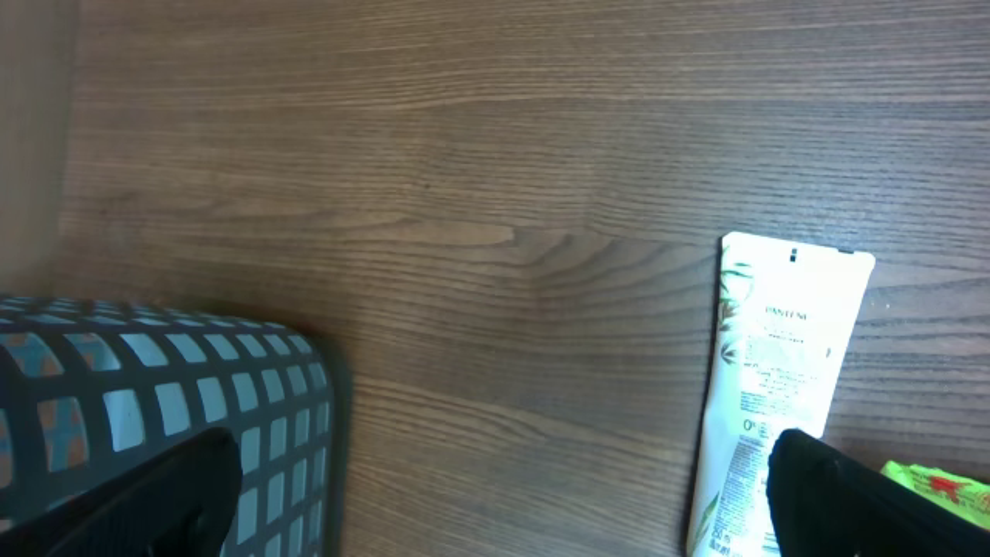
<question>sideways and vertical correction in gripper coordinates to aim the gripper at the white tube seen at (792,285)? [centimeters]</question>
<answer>right: 16.5 cm / down: 5.3 cm</answer>
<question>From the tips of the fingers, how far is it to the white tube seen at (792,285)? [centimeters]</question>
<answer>24.9 cm</answer>
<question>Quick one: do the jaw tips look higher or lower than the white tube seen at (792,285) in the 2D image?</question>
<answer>lower</answer>
